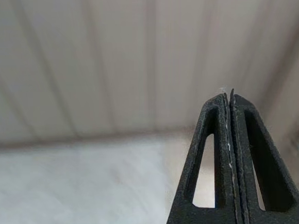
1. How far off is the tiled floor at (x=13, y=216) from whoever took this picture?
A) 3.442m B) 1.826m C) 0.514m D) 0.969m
D)
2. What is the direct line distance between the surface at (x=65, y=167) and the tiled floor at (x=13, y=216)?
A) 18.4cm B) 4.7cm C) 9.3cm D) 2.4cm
A)
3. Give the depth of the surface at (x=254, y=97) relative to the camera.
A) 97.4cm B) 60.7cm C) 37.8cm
A)
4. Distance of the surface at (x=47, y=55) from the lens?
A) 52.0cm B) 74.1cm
B)
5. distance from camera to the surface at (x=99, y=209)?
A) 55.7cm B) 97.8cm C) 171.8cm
B)
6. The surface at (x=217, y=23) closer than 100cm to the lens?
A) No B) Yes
B)
